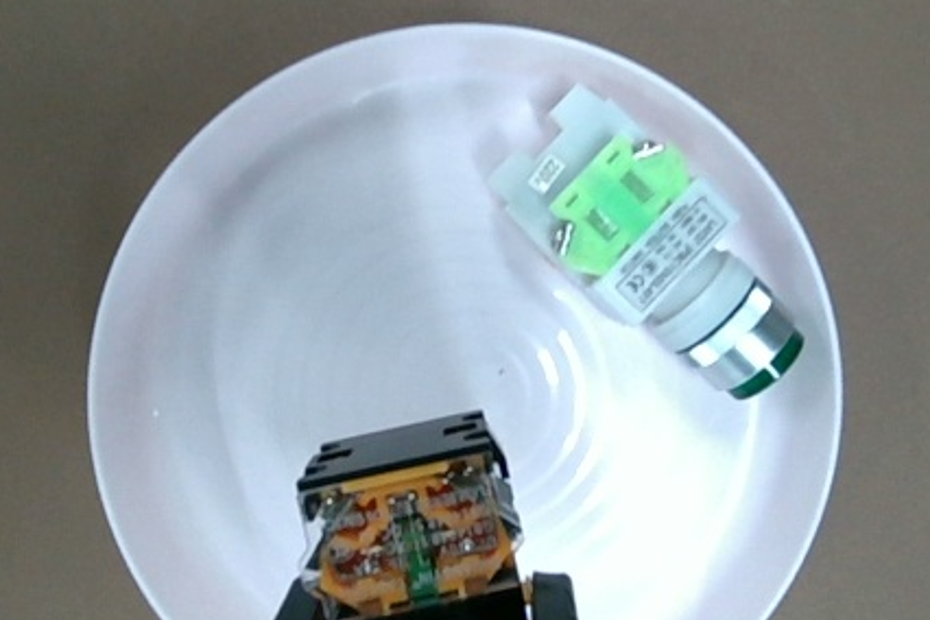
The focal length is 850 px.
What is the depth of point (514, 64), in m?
0.21
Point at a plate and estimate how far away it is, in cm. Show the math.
Position in the image: (322, 278)
Edge pixels: (94, 327), (841, 379)
Size in pixels = √((841 − 94)² + (379 − 327)²) = 749 px
Actual size ≈ 18.1 cm
Distance = focal length × actual size / size in pixels = 850 × 18.1 / 749 = 20.5 cm
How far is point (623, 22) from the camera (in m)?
0.22
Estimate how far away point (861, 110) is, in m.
0.22
